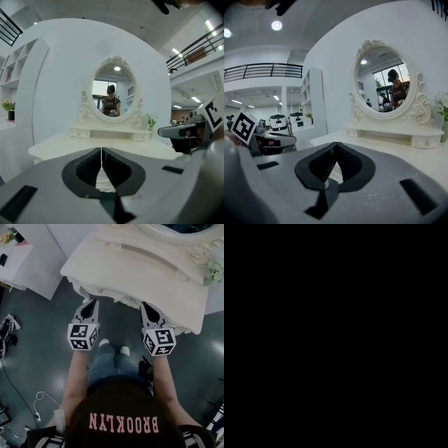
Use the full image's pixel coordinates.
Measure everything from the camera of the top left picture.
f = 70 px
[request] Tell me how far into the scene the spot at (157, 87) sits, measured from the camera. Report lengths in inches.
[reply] 31.7in
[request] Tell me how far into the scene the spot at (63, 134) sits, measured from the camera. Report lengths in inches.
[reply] 18.6in
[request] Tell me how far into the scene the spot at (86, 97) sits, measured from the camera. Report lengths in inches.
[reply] 23.8in
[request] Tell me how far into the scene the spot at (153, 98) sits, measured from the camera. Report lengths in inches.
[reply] 30.9in
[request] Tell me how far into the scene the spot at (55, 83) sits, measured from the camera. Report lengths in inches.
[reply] 22.6in
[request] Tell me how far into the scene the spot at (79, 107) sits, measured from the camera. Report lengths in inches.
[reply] 24.6in
